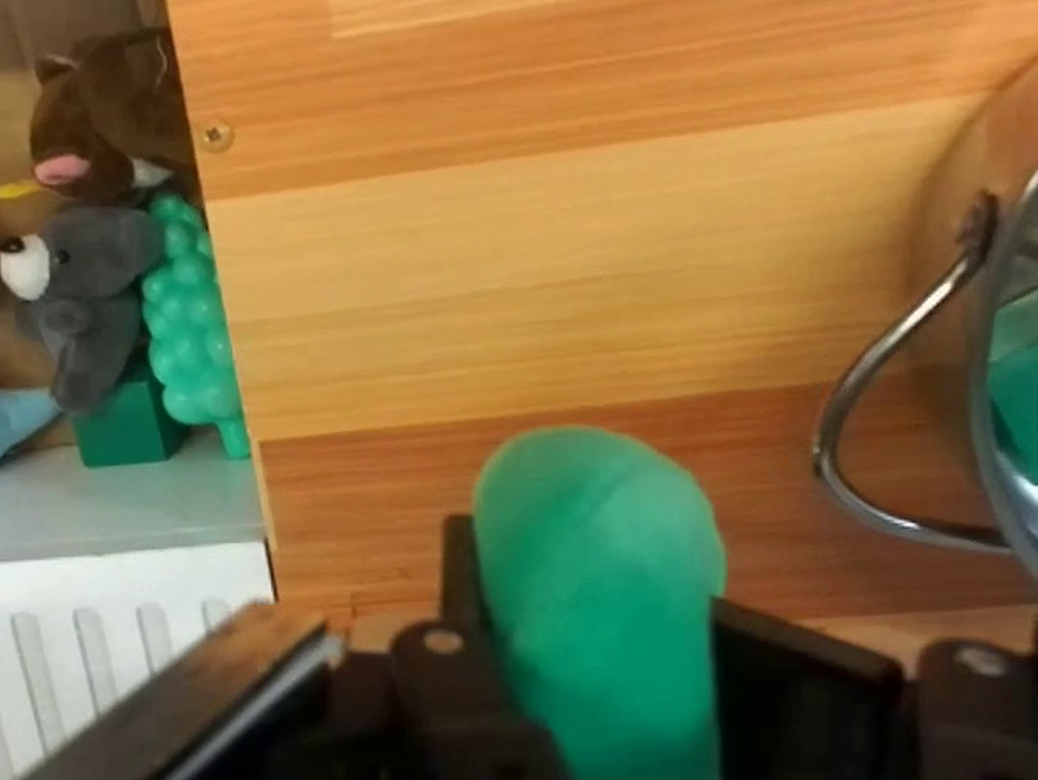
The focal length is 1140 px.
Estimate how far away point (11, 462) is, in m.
0.41
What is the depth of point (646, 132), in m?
0.26
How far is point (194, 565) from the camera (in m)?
0.31
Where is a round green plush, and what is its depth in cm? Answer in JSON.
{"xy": [191, 357], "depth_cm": 35.5}
